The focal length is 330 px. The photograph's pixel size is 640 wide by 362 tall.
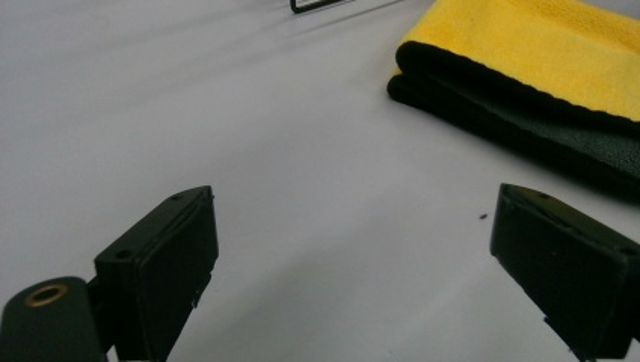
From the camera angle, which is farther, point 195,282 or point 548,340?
point 548,340

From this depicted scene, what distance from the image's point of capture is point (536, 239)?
7.7 centimetres

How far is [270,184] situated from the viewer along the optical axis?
0.164 metres

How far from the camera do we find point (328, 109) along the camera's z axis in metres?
0.197

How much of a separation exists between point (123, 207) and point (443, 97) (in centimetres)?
17.9

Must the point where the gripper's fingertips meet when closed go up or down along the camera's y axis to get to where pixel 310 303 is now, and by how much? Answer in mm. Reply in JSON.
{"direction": "down", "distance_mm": 42}

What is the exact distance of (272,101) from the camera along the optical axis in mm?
199

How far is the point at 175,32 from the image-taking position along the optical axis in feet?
0.772

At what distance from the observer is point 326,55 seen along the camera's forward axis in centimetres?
22.8

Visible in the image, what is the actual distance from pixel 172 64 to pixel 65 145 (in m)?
0.081

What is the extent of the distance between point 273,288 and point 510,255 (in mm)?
89

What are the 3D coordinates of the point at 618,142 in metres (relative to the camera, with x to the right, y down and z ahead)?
(0.154, -0.020, 0.168)

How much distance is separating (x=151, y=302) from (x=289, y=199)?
3.93 inches

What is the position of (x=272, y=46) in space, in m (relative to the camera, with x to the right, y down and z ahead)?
(-0.034, -0.096, 0.231)

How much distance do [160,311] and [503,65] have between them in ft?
0.715

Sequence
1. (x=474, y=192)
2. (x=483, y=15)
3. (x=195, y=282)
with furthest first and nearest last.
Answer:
(x=483, y=15), (x=474, y=192), (x=195, y=282)

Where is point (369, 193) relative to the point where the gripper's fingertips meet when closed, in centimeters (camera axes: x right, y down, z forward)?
(1.5, -0.1, 5.1)

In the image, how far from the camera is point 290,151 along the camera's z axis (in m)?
0.177

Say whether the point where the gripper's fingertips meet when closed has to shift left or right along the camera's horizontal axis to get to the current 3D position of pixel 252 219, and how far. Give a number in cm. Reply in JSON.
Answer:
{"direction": "left", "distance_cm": 4.1}

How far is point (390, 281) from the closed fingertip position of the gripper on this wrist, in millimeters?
48

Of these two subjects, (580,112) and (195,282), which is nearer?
(195,282)

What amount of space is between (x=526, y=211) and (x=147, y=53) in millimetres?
238

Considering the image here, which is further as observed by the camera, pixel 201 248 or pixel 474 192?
pixel 474 192

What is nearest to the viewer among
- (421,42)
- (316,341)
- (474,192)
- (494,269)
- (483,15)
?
(316,341)

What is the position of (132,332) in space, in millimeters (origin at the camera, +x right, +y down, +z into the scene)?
(-36, 29, 61)

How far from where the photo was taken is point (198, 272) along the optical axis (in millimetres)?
81

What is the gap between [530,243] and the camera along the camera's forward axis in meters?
0.079
